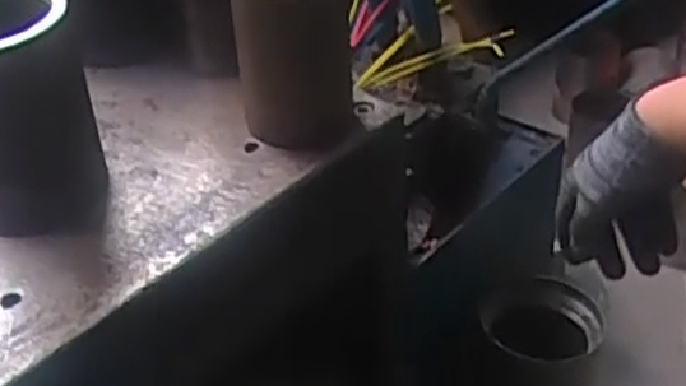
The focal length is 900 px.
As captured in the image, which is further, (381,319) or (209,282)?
(381,319)

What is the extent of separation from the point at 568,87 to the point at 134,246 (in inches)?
38.16

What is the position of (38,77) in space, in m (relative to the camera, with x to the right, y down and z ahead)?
(-0.199, -0.076, 0.567)

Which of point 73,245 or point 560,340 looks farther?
point 560,340

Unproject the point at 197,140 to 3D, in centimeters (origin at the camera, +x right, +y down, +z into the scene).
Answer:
(-11.8, -4.2, 71.6)

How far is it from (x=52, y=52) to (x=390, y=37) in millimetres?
404

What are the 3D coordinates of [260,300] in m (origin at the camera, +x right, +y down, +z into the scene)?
(-0.067, 0.086, 0.725)

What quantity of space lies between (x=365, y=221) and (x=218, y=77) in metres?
0.19

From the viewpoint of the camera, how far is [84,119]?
0.64m

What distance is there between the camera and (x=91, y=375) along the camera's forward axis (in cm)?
59.0

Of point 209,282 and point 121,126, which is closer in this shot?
point 209,282

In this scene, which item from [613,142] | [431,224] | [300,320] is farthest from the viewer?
[431,224]

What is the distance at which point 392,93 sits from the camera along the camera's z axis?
0.90 m

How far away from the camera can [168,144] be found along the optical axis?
71.5 cm

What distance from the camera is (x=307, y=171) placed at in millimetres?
677

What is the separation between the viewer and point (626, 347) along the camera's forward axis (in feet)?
3.46

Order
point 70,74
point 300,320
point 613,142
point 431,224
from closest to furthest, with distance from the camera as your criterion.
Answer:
point 70,74 → point 613,142 → point 300,320 → point 431,224

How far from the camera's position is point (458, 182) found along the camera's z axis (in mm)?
905

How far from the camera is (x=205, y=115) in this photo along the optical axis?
2.491ft

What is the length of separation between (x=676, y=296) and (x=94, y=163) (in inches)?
28.11

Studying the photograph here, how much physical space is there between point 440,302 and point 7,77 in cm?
48.7

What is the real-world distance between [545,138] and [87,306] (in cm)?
59.8

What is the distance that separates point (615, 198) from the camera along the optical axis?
706mm
